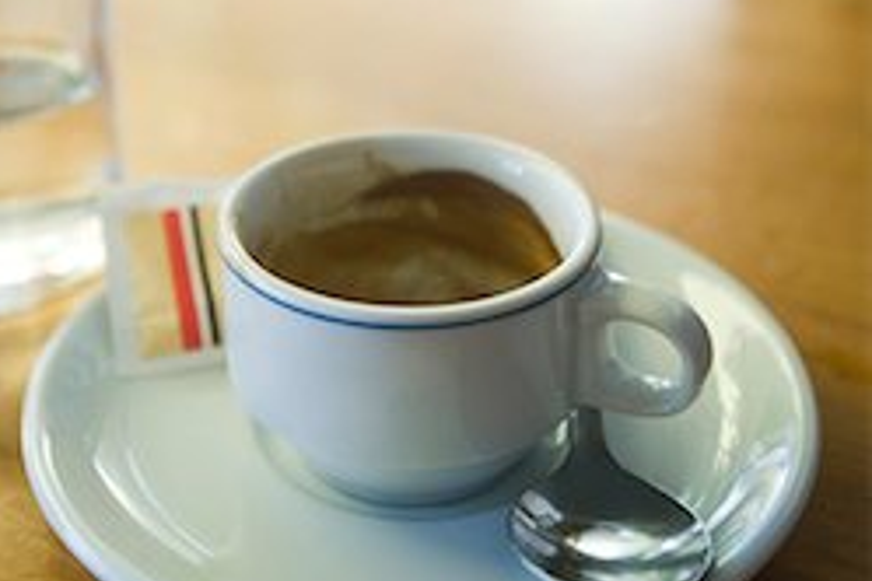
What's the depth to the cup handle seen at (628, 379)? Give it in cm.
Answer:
36.1
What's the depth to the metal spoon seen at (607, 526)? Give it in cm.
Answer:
34.7
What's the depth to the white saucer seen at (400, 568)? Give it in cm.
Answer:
34.6
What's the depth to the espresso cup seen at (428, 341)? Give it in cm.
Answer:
34.1
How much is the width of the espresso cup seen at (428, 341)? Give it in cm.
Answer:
5.9
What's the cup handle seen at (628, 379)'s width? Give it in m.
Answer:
0.023
